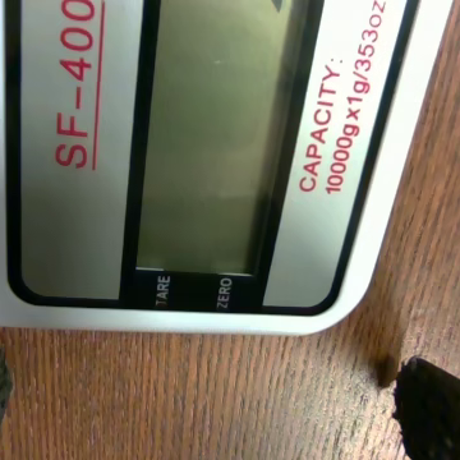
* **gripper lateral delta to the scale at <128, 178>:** left 0.4 inches
